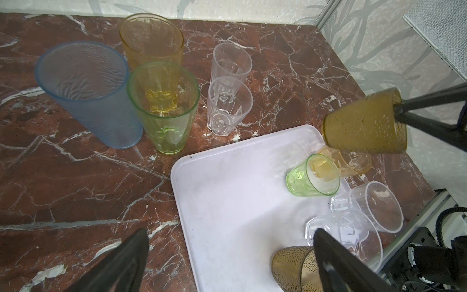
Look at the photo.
Question: Tell me the gap between the fingertips and the tray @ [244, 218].
Answer: 8.8 inches

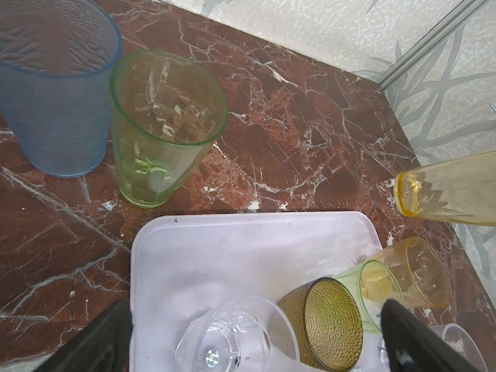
Question: Tell me the gap between the fingertips and the tray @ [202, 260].
Answer: 7.7 inches

